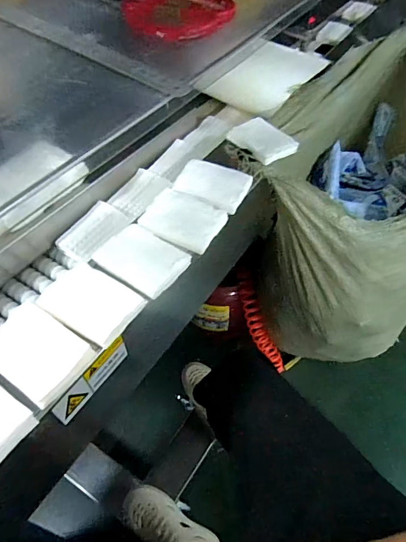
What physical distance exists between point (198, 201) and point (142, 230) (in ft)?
0.286

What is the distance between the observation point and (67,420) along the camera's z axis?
1.321 ft

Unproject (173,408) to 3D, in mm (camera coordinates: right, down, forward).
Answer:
(-94, 435, 1178)

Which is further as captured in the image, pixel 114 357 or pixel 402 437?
pixel 402 437

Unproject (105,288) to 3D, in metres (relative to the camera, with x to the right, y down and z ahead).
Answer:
(-0.113, 0.021, 0.445)

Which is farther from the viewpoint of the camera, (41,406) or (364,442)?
(364,442)

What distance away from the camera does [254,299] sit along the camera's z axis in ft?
3.727

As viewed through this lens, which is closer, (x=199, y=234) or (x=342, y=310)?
(x=199, y=234)

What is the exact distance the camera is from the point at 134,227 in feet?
1.646

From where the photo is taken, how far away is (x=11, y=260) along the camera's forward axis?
556 millimetres

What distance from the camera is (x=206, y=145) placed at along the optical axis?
2.307 feet

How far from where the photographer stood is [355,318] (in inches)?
30.50

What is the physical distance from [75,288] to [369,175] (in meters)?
0.752

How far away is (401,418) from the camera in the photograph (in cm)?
134.4

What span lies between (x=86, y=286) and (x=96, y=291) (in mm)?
15

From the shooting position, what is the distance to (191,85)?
303 millimetres

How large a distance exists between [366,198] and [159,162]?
0.467m

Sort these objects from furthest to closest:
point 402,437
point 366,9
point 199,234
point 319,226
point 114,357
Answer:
point 402,437 → point 366,9 → point 319,226 → point 199,234 → point 114,357

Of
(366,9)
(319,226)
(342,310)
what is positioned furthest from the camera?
(366,9)

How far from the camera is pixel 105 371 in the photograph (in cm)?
43.1

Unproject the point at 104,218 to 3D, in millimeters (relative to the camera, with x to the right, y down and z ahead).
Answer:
(-149, -78, 586)

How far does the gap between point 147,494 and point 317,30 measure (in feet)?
4.131

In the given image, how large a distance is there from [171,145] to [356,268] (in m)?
0.400
